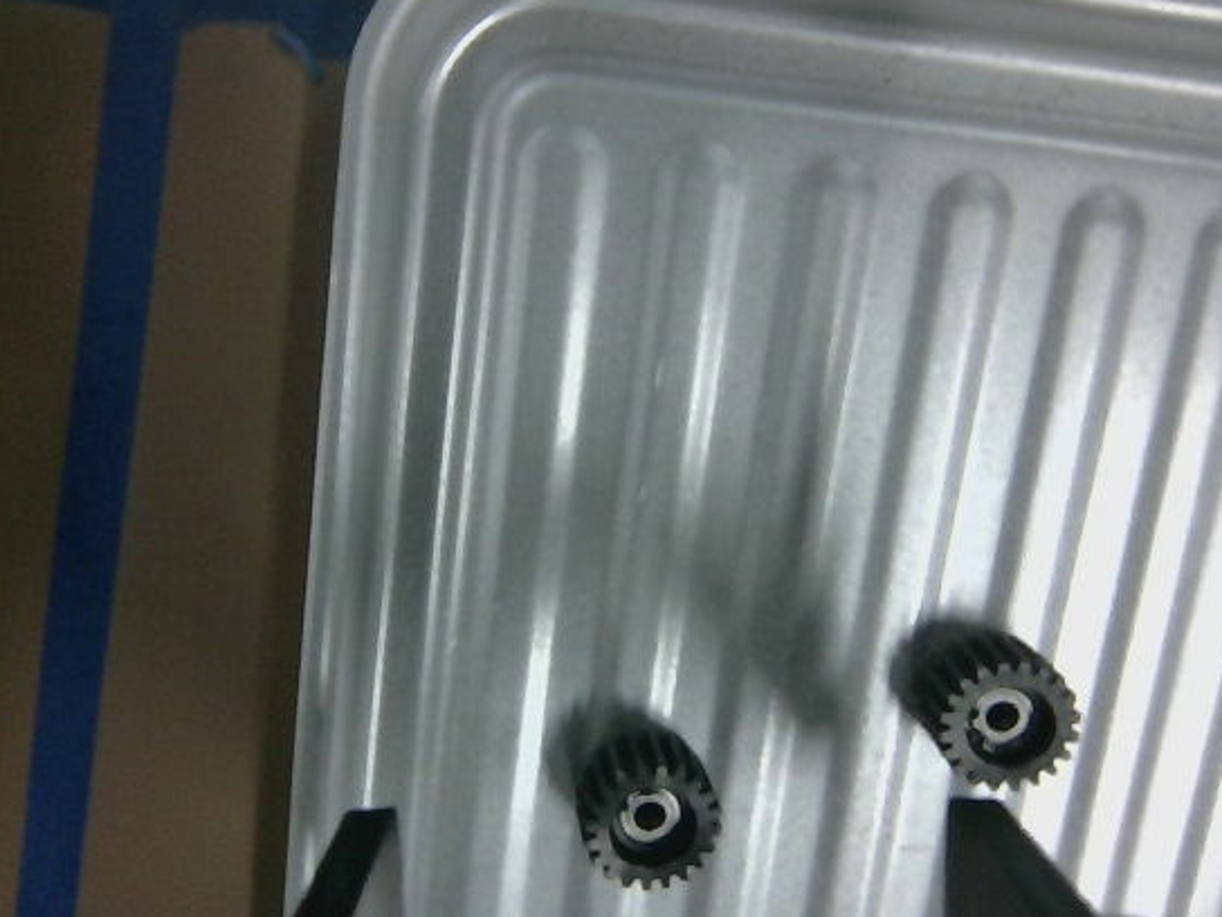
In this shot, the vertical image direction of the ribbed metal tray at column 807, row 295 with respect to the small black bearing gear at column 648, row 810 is up.
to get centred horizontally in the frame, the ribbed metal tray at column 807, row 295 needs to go left.
